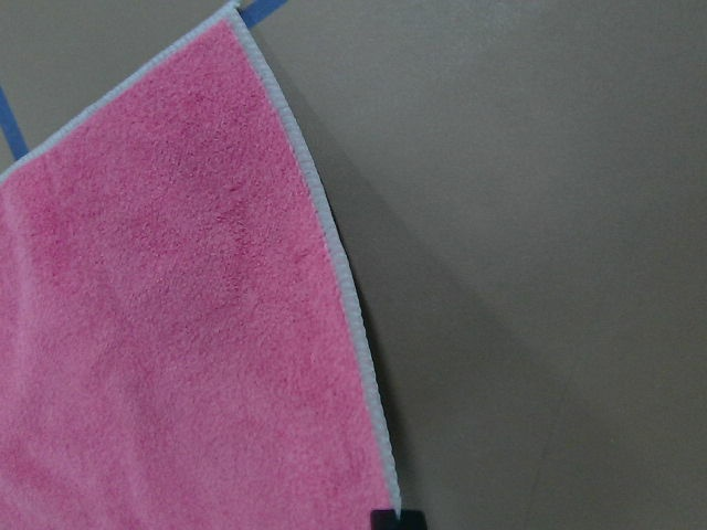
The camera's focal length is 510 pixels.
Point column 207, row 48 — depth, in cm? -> 24.1 cm or so.
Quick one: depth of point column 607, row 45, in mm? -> About 196 mm from the camera.
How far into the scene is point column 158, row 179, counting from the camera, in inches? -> Its depth is about 9.6 in.
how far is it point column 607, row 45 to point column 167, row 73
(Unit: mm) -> About 195 mm.
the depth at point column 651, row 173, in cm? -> The camera is 19.0 cm from point column 651, row 173.
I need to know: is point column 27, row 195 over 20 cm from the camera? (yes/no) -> Yes
